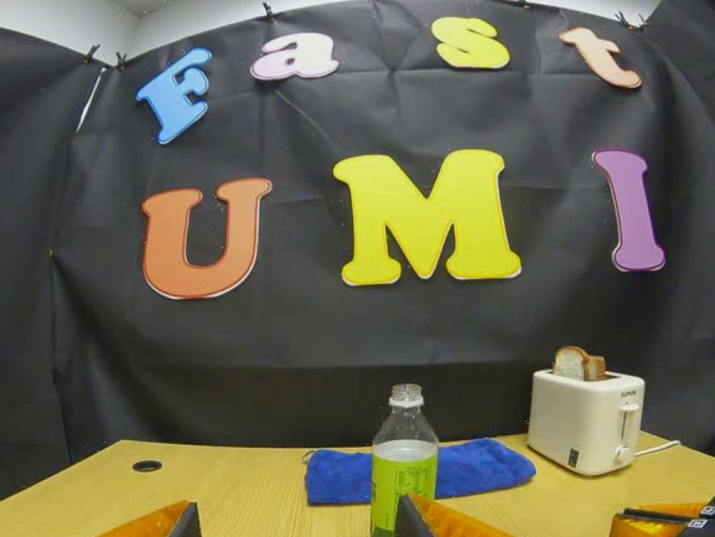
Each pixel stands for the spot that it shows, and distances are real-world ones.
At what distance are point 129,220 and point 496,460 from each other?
89.9cm

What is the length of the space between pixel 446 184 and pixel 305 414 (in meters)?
0.557

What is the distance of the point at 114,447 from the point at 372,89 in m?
0.997

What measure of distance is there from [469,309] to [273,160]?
521mm

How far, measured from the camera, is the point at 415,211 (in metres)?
0.733

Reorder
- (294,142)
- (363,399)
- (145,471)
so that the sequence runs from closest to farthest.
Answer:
(145,471)
(363,399)
(294,142)

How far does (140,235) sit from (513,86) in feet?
3.093

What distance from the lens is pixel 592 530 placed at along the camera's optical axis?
0.922 ft

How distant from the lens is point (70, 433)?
2.028ft

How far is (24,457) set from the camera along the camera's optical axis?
0.508m

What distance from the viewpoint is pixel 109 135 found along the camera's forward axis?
33.88 inches

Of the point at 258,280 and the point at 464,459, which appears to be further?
the point at 258,280

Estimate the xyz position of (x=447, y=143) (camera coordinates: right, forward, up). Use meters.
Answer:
(0.191, 0.770, 0.297)

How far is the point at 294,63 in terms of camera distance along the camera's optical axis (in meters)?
0.893

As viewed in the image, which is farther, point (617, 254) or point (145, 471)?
point (617, 254)

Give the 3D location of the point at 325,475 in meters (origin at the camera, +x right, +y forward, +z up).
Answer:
(-0.035, 0.467, -0.315)

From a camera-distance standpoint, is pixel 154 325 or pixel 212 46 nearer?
pixel 154 325

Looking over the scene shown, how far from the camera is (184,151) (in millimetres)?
844

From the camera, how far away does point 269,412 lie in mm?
656

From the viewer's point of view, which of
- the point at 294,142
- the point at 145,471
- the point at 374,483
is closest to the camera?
the point at 374,483

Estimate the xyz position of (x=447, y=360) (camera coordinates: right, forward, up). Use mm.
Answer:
(162, 664, -175)

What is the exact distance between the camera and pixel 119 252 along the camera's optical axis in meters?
0.751

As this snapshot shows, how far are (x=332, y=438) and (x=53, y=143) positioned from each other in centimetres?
107.1
